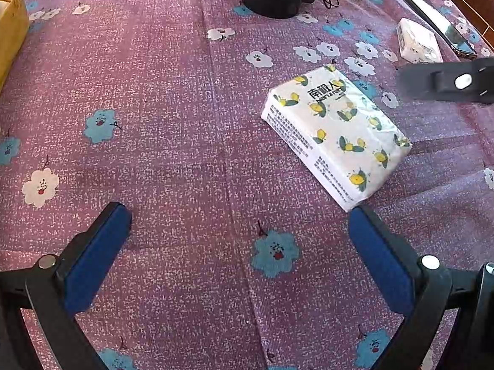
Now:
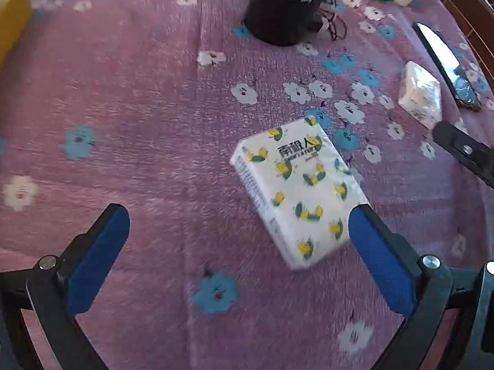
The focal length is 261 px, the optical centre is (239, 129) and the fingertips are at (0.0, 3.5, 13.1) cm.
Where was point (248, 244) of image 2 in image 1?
[297, 195]
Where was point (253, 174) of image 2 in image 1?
[290, 118]
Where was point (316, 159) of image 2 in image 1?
[345, 98]
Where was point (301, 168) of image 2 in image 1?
[333, 107]
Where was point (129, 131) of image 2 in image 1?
[152, 106]
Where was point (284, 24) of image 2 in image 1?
out of view
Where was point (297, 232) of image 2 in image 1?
[346, 165]
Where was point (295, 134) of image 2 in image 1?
[319, 79]
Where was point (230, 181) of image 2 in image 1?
[264, 137]
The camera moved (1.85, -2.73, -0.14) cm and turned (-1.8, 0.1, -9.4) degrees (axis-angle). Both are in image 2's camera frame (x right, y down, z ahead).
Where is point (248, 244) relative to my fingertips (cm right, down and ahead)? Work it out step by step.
Match in image 1: (297, 195)
Lens distortion: too large to triangulate
Depth by eye ≈ 12.8 cm
Right of the camera ≈ 0.5 cm
Down from the camera ≈ 6.1 cm
From the fingertips = (right, down, depth) − fingertips = (0.5, 6.1, 12.8) − (0.0, 3.5, 13.1) = (0.5, 2.6, -0.3) cm
Between the fingers? no
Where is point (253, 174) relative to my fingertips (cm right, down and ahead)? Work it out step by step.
Match in image 1: (290, 118)
Lens distortion: small
Corrected for the turn = (290, 118) rotated by (1.8, -0.1, 9.4) degrees = (291, 118)
Parallax in y = 118 − 174 = -56 px
Pixels from centre = 118 − 129 = -11 px
Depth = (focal length × move down − pixels from centre × move ahead) / parallax = (261 × (-2.73) − (-11) × (-0.14)) / (-56) = (-712.53 − 1.54) / (-56) = -714.07 / (-56) = 12.8 cm
Right of the camera = (x − centre x) × depth / focal length = (253 − 239) × 12.8 / 261 = 0.7 cm
Down from the camera = (y − centre y) × depth / focal length = (174 − 129) × 12.8 / 261 = 2.2 cm
From the fingertips = (right, down, depth) − fingertips = (0.7, 2.2, 12.8) − (0.0, 3.5, 13.1) = (0.7, -1.3, -0.3) cm
Between the fingers? maybe
